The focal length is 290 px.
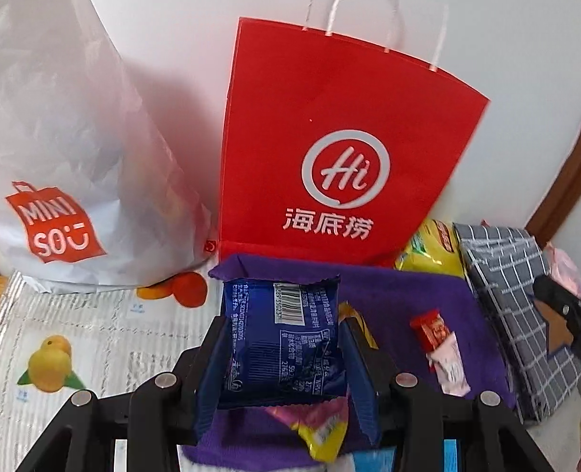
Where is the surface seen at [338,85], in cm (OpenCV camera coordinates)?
(3.7, -11.7, 20.4)

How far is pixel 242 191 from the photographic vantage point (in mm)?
268

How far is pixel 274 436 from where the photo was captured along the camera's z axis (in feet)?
0.665

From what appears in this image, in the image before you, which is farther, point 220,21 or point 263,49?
point 220,21

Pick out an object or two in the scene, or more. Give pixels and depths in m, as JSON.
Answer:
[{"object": "purple cloth", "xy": [414, 296], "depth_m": 0.355}, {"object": "blue snack packet", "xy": [283, 338], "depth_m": 0.104}, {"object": "fruit-print sheet", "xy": [66, 348], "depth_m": 0.216}, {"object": "red paper bag", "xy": [338, 143], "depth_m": 0.241}, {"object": "white Miniso bag", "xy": [52, 148], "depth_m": 0.141}]

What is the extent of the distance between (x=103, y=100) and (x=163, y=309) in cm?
21.4

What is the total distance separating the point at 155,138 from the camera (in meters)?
0.236

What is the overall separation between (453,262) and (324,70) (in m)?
0.340

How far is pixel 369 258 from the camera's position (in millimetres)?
342

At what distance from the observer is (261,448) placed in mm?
175

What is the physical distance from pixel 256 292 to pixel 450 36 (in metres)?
0.378

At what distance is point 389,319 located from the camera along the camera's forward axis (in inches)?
12.90

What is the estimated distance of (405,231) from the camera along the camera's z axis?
31.9 cm

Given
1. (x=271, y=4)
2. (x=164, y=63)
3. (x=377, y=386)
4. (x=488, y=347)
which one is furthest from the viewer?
(x=488, y=347)

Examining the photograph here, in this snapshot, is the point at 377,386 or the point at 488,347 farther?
the point at 488,347

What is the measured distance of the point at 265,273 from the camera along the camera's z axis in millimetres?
322

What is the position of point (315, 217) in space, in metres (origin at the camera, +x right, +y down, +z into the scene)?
(0.025, -0.019, 0.297)

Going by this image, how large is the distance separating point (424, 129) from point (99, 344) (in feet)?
1.213
